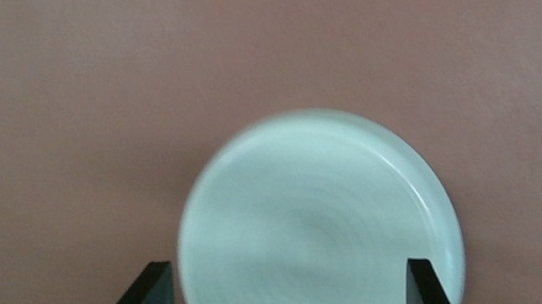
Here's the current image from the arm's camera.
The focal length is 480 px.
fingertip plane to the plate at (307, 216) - 0.12 meters
